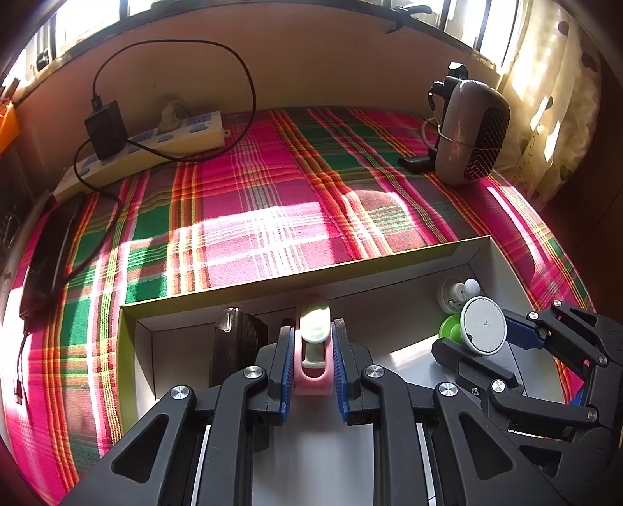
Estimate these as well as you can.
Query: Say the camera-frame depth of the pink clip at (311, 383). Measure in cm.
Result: Roughly 9.7 centimeters
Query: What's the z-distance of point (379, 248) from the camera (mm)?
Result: Roughly 171 millimeters
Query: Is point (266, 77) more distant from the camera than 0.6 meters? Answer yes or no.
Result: No
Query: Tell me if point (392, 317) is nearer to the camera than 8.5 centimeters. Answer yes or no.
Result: No
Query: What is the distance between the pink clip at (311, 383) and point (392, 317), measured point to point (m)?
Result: Roughly 0.068 meters
